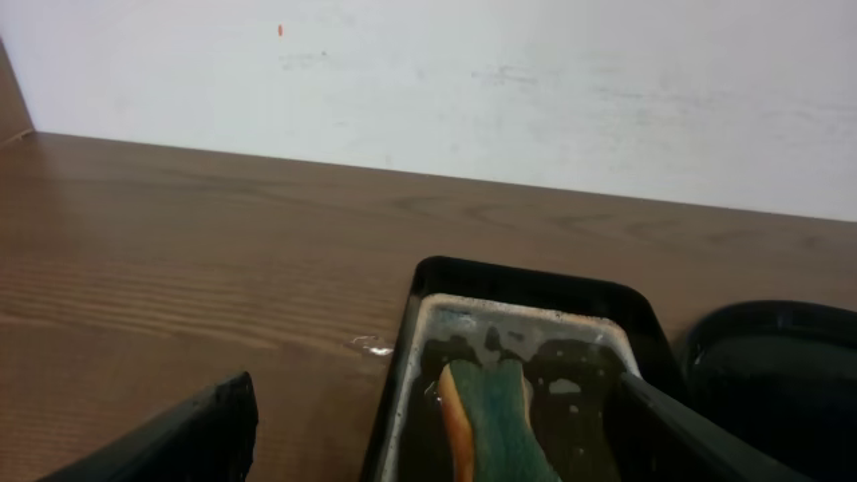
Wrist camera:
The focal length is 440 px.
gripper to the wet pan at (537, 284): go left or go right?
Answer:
right
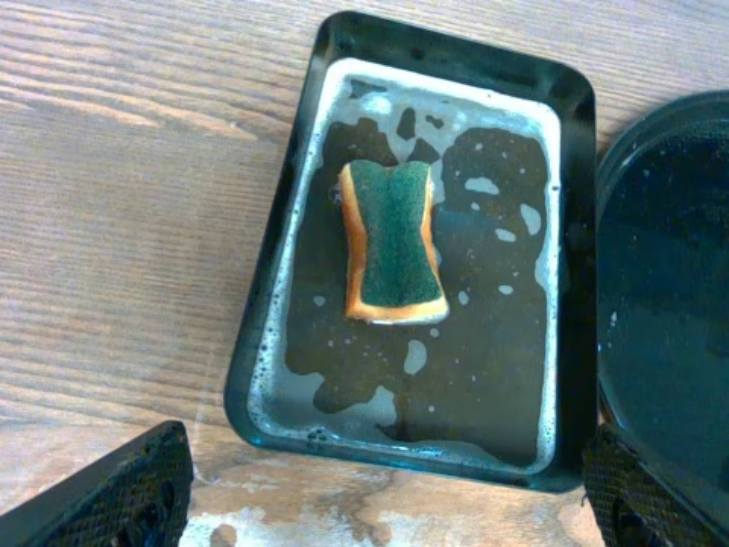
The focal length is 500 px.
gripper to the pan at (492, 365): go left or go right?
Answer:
right
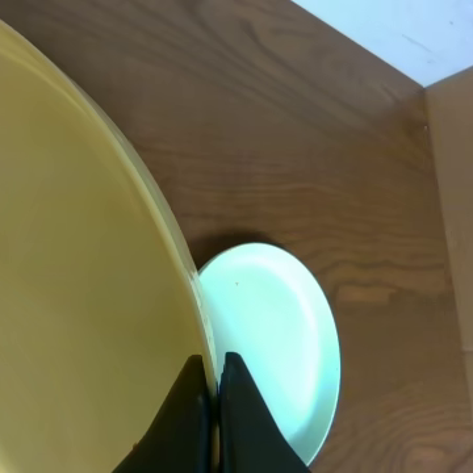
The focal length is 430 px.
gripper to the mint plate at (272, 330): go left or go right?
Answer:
right
